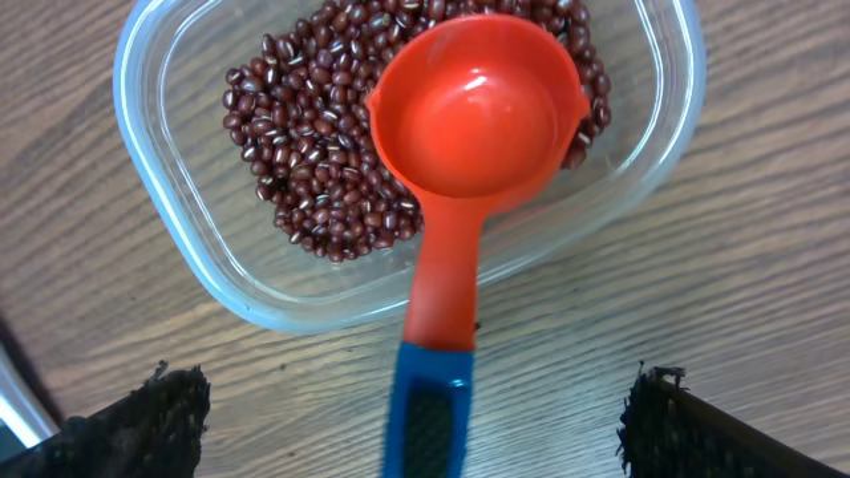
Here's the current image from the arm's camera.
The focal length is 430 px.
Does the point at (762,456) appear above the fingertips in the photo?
no
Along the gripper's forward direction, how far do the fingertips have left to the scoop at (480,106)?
~3 inches
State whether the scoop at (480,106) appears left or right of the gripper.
right
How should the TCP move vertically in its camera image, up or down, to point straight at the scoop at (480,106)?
up
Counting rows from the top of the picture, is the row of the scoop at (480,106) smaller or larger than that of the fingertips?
smaller
